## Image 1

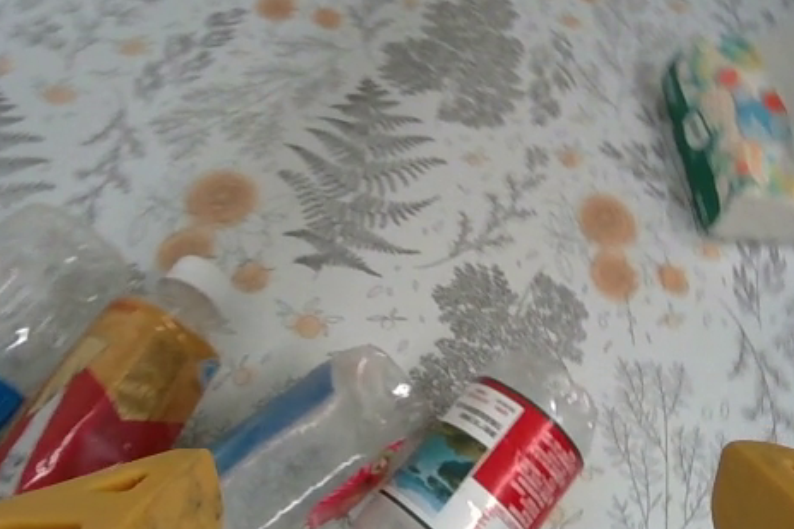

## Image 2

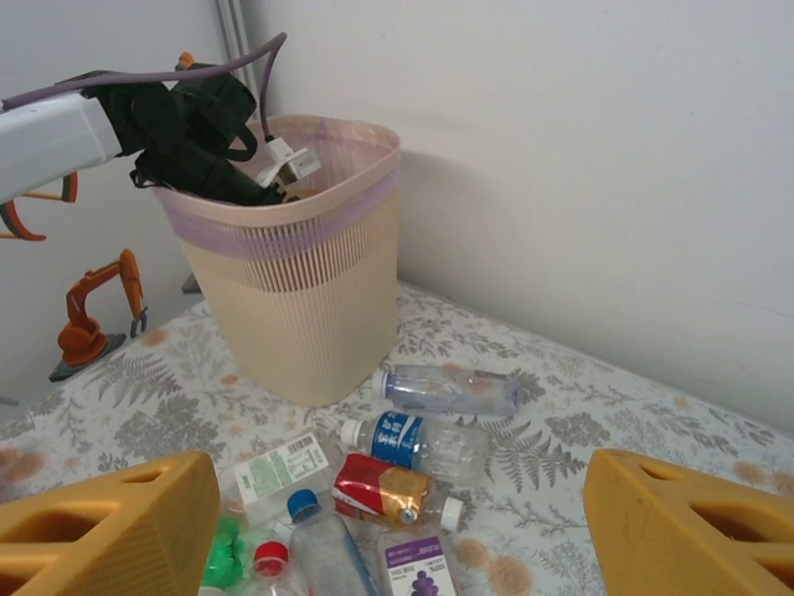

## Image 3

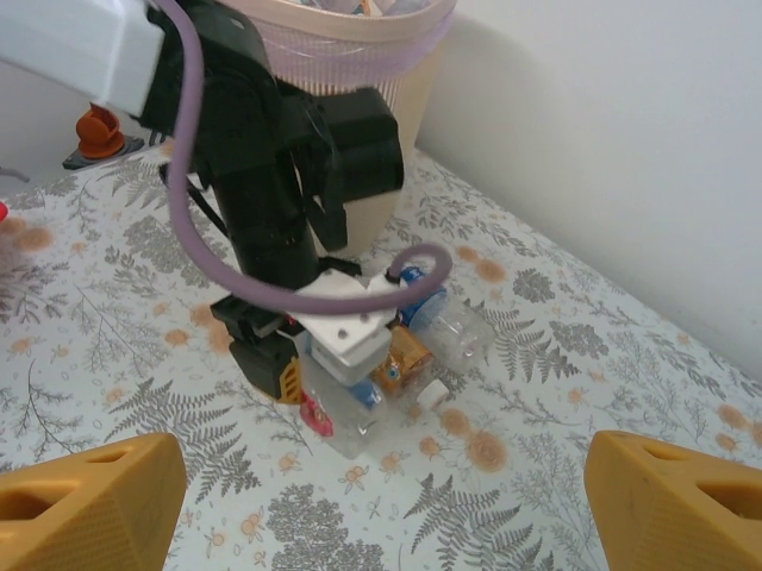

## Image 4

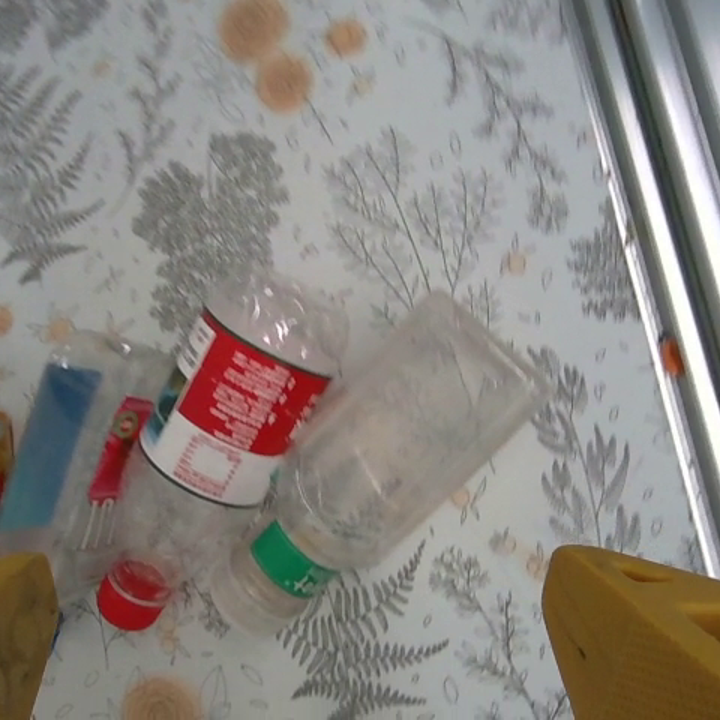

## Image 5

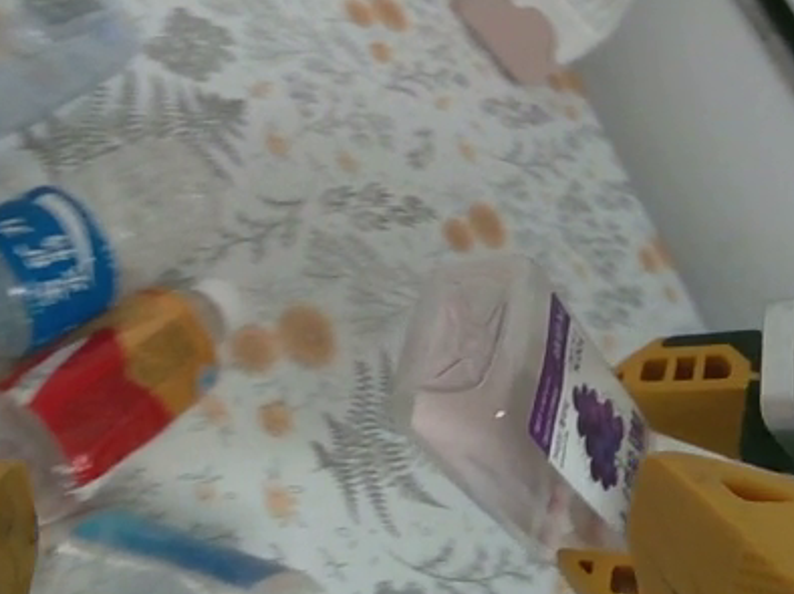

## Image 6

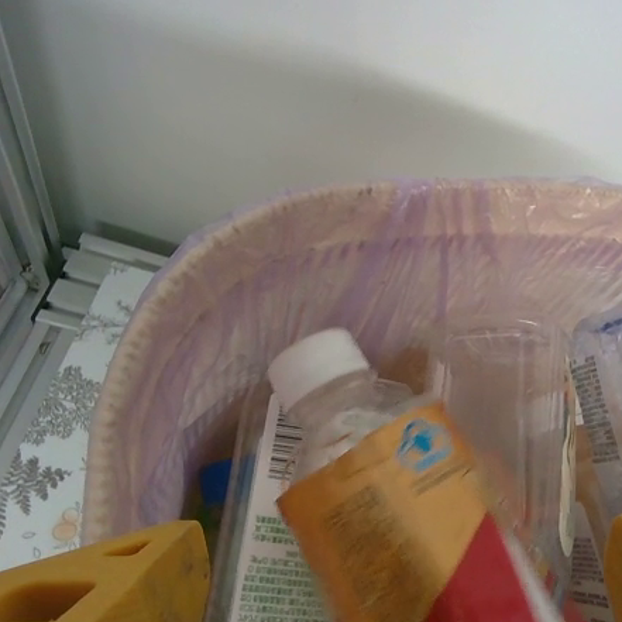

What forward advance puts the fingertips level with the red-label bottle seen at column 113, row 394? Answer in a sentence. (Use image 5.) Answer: The axial distance from the jaws to the red-label bottle seen at column 113, row 394 is 7.1 in.
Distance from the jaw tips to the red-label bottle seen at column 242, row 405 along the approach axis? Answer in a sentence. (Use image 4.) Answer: Along where the gripper points, the separation between its tips and the red-label bottle seen at column 242, row 405 is 5.1 in.
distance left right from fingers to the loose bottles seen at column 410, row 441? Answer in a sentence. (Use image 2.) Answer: Measured sideways from the fingers, the position of the loose bottles seen at column 410, row 441 is 0.5 in right.
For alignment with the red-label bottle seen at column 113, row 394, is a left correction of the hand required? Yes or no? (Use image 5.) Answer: Yes.
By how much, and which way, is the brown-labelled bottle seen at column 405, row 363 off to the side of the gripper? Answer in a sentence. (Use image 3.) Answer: The left/right gap between the gripper fingers and the brown-labelled bottle seen at column 405, row 363 measures 0.9 in right.
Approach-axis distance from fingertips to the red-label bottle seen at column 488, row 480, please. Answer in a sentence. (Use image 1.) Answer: Ignoring sideways offset, the red-label bottle seen at column 488, row 480 is ahead of the fingertips along the tool axis by 5.0 in.
